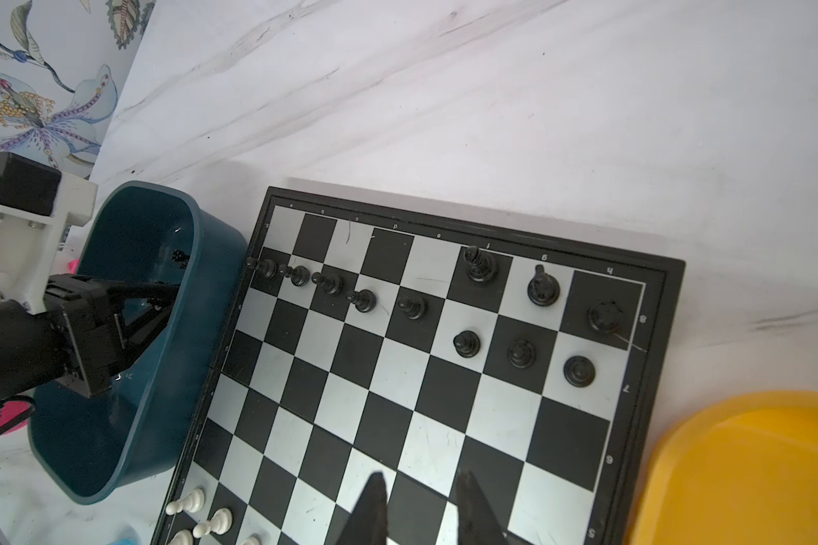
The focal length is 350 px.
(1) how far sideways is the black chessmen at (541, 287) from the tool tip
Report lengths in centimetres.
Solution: 7.1 centimetres to the right
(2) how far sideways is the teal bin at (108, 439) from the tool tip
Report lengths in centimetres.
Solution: 30.6 centimetres to the left
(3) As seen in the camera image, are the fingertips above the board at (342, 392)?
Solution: no
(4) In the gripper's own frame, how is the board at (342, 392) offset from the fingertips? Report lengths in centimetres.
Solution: 5.1 centimetres to the left, 8.2 centimetres down, 12.9 centimetres forward
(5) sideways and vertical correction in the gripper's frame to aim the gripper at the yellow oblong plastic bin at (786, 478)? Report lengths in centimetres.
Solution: 17.6 centimetres to the right, 5.9 centimetres down
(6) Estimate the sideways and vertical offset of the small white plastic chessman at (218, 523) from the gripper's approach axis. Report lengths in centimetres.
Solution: 14.6 centimetres to the left, 17.3 centimetres down
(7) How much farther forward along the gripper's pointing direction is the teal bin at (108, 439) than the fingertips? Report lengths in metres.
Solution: 0.189 metres
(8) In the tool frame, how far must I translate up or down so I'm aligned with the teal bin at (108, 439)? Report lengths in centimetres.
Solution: 19.2 centimetres down
